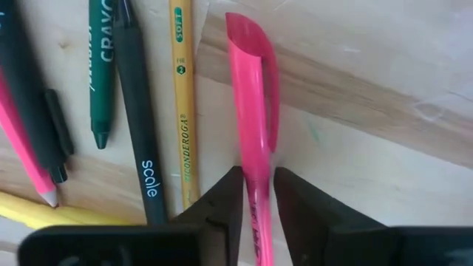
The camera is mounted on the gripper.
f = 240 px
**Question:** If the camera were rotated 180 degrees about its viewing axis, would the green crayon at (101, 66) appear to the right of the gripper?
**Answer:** yes

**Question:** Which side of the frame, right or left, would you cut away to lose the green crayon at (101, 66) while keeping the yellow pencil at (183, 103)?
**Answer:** left

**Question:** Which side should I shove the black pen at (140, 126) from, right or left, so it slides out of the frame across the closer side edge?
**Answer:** right

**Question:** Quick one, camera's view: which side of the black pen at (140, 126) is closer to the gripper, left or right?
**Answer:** right

